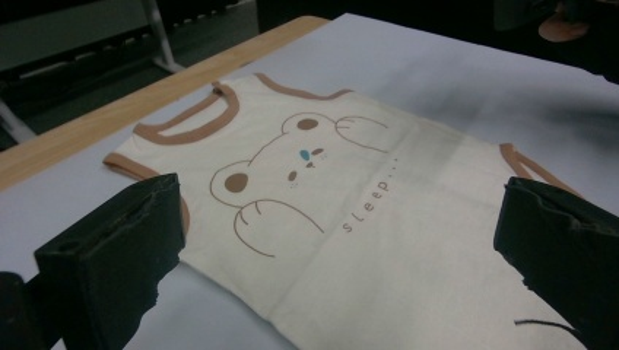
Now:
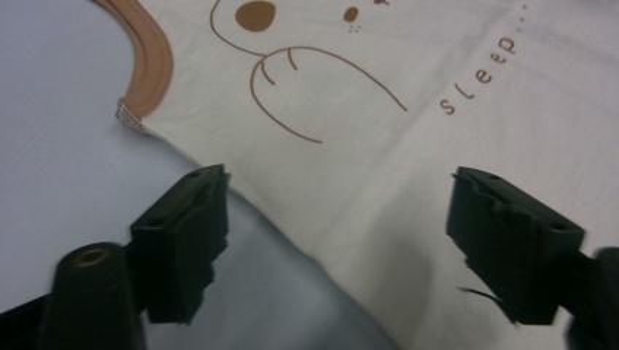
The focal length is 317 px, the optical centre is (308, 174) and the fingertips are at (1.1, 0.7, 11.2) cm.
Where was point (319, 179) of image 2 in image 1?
[272, 277]
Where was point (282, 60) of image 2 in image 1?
[252, 209]
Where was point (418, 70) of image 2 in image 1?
[330, 207]
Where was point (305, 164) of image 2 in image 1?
[265, 269]
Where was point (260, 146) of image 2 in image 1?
[240, 262]
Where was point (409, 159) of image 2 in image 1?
[324, 261]
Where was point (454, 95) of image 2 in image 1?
[352, 220]
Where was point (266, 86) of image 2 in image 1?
[243, 226]
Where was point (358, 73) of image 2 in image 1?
[296, 212]
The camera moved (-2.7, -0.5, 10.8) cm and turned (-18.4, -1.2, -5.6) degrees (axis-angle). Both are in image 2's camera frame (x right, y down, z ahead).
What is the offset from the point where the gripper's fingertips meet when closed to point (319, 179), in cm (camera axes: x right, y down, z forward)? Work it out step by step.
Same point in image 1: (272, 277)
Lens distortion: small
Without the rotation = (272, 277) rotated by (18.4, 1.2, 5.6) degrees = (276, 168)
Disparity in x = 276 - 319 = -43 px
Pixels from centre = 276 - 308 = -32 px
Depth = (focal length * move right - pixels from centre * move ahead) / disparity = (317 * (-2.7) - (-32) * 10.8) / (-43) = (-855.9 - (-345.6)) / (-43) = -510.3 / (-43) = 11.9 cm
Right of the camera = (x - centre x) * depth / focal length = (319 - 308) * 11.9 / 317 = 0.4 cm
Down from the camera = (y - centre y) * depth / focal length = (179 - 174) * 11.9 / 317 = 0.2 cm
From the fingertips = (right, down, depth) - fingertips = (0.4, 0.2, 11.9) - (1.1, 0.7, 11.2) = (-0.7, -0.5, 0.7) cm
Between the fingers? maybe
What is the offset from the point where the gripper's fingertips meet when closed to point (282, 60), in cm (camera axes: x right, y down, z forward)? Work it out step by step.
Same point in image 1: (252, 209)
Lens distortion: small
Without the rotation = (252, 209) rotated by (18.4, 1.2, 5.6) degrees = (260, 101)
Disparity in y = 101 - 60 = 41 px
Pixels from centre = 101 - 174 = -73 px
Depth = (focal length * move down - pixels from centre * move ahead) / disparity = (317 * (-0.5) - (-73) * 10.8) / 41 = (-158.5 - (-788.4)) / 41 = 629.9 / 41 = 15.4 cm
Right of the camera = (x - centre x) * depth / focal length = (282 - 308) * 15.4 / 317 = -1.3 cm
Down from the camera = (y - centre y) * depth / focal length = (60 - 174) * 15.4 / 317 = -5.5 cm
From the fingertips = (right, down, depth) - fingertips = (-1.3, -5.5, 15.4) - (1.1, 0.7, 11.2) = (-2.4, -6.2, 4.2) cm
Between the fingers? no
